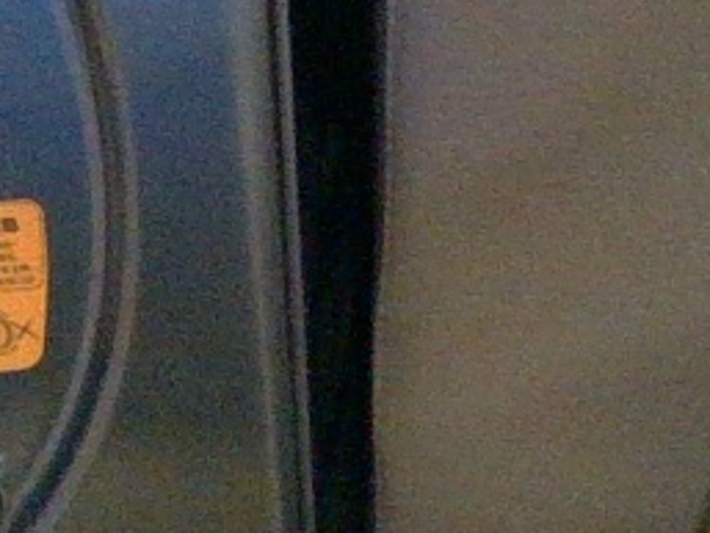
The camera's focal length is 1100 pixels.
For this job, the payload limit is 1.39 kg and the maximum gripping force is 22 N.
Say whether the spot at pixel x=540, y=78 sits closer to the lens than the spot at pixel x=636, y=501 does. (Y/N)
Y
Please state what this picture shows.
The picture shows a close view of a dark, glossy surface with a curved raised outline and an orange label, next to a plain brownish-grey surface.
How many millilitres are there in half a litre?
500 millilitres
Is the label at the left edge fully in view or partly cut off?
Partly cut off
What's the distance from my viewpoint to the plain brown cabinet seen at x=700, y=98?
11.7 inches
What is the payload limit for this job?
The payload limit is 1.39 kg.
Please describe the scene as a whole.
A dark, bluish-grey glossy panel with a curved raised outline and an orange label occupies the left side. A black vertical gap separates it from a plain brownish-grey surface on the right. The image is grainy and somewhat blurred.
